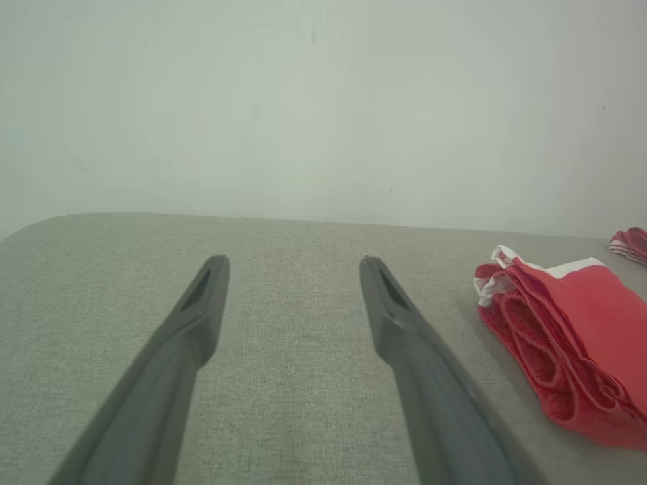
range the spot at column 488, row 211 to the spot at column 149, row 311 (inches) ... 27
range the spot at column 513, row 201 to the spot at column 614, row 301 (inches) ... 20
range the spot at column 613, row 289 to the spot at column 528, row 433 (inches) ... 6
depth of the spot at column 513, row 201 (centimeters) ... 72
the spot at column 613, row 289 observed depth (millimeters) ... 289
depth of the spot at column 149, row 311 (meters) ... 0.26
